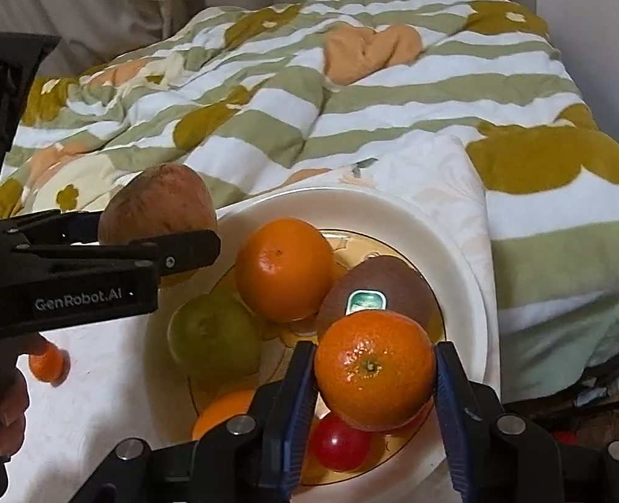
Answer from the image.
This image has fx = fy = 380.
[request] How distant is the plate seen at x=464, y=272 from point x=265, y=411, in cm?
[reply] ~13.8 cm
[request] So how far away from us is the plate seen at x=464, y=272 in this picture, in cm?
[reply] ~18.4 cm
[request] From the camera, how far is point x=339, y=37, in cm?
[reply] ~70.0 cm
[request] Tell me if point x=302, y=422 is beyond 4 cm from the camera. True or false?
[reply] True
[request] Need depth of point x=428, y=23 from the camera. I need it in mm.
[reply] ~696 mm
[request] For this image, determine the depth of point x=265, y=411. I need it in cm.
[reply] ~8.5 cm
